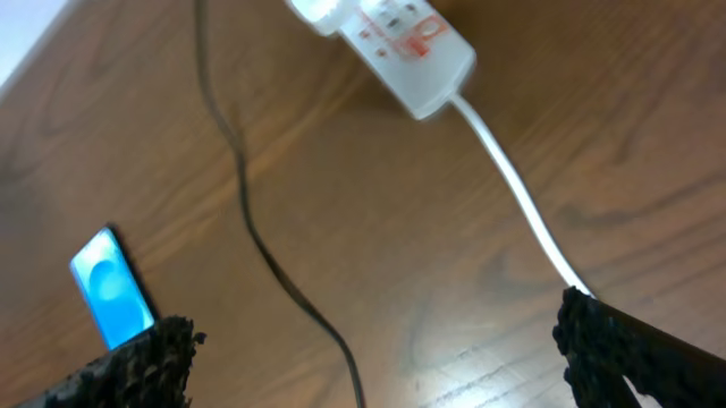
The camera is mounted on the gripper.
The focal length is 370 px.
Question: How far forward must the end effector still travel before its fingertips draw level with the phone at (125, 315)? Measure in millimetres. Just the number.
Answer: 227

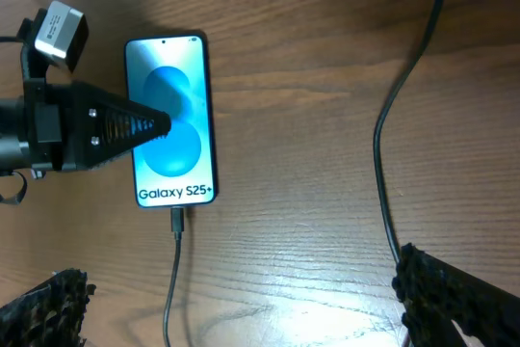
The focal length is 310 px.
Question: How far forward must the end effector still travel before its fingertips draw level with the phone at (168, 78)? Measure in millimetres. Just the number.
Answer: 234

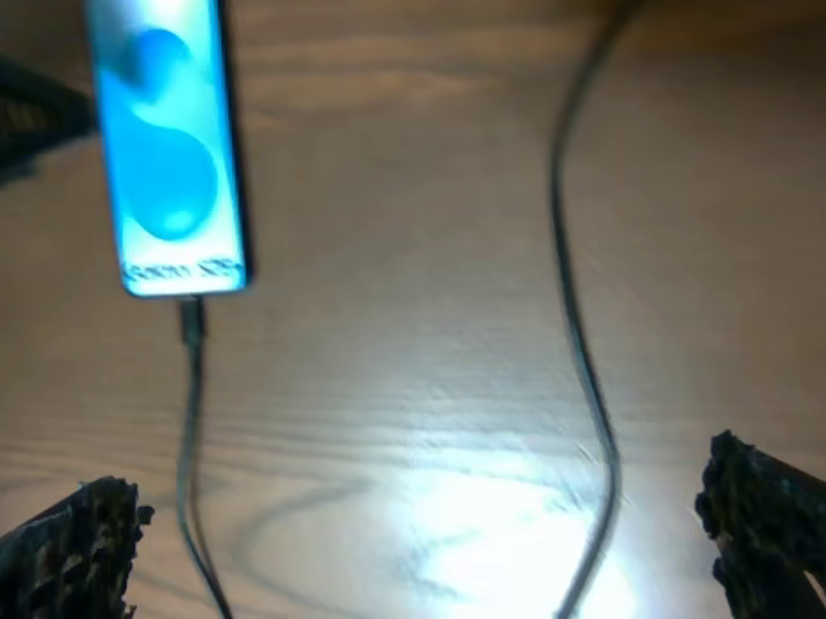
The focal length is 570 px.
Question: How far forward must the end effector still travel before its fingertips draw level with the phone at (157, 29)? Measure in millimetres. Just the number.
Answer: 227

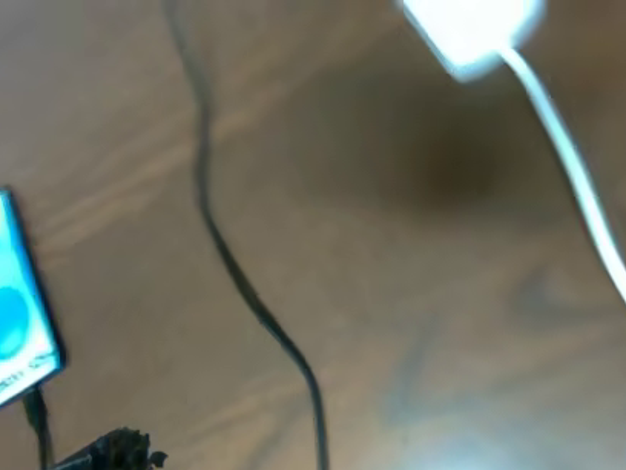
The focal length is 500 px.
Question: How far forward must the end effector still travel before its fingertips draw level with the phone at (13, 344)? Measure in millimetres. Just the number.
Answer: 233

